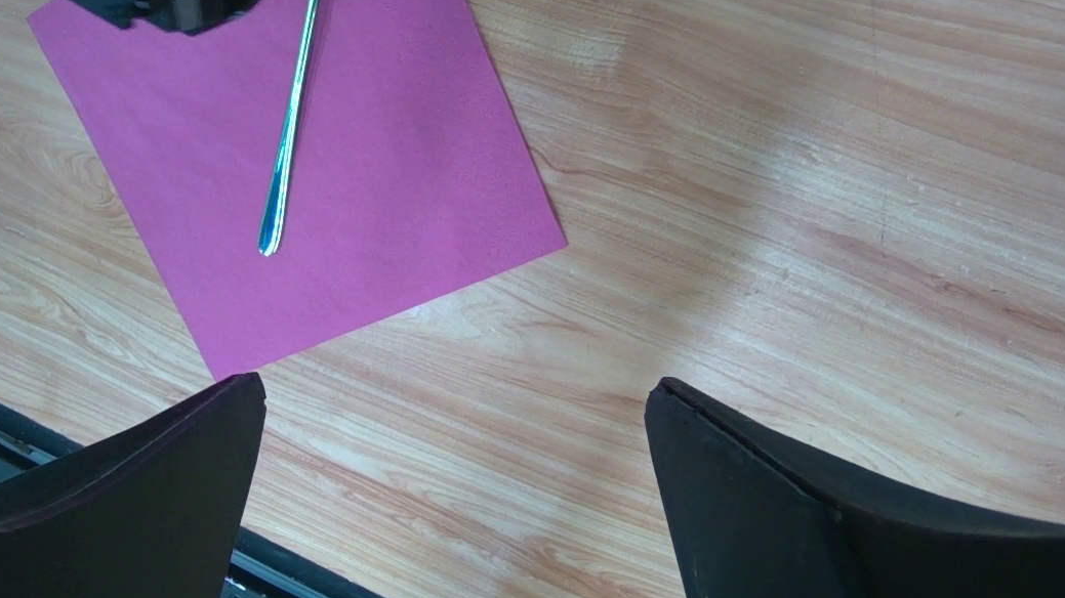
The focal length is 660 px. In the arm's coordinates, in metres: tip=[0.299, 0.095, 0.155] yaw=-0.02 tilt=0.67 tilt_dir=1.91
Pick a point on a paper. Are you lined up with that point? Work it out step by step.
Paper: pixel (418, 203)
Spot straight below the gripper: (545, 267)
Gap right in the image ≈ -0.056 m
Gap up in the image ≈ 0.027 m
Image right, in the arm's axes = (cos(yaw), sin(yaw)) = (cos(-0.02), sin(-0.02)) = (1.000, -0.020)
Image up, in the arm's axes = (-sin(yaw), cos(yaw)) = (0.020, 1.000)
Move = gap right · image right + gap up · image up = -0.056 · (1.000, -0.020) + 0.027 · (0.020, 1.000) = (-0.055, 0.028) m
Target = tip + move = (0.299, 0.095) + (-0.055, 0.028) = (0.244, 0.123) m
Distance to move = √((-0.055)² + 0.028²) = 0.062 m
Lined up (within 0.02 m)? 0.062 ≥ 0.02, so no
